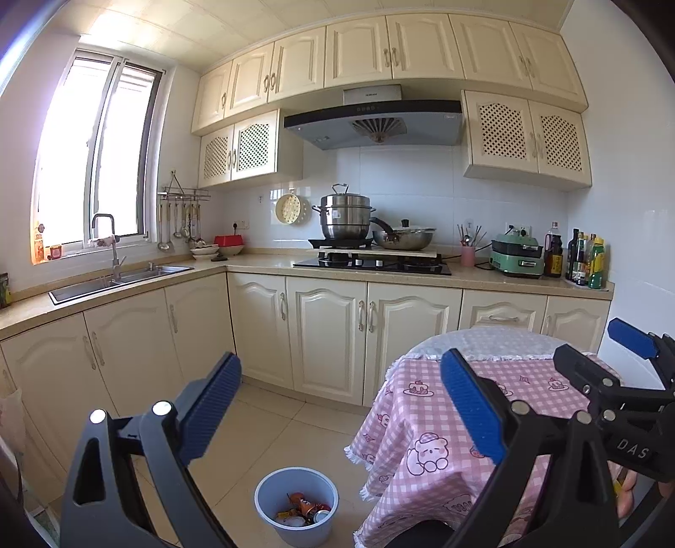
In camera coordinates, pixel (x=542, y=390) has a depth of 36 cm.
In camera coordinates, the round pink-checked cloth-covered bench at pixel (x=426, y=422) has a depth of 34 cm.
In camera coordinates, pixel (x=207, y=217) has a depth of 184 cm.
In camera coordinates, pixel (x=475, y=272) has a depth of 114 cm.
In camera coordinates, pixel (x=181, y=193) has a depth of 156 cm.
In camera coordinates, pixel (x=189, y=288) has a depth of 114 cm.
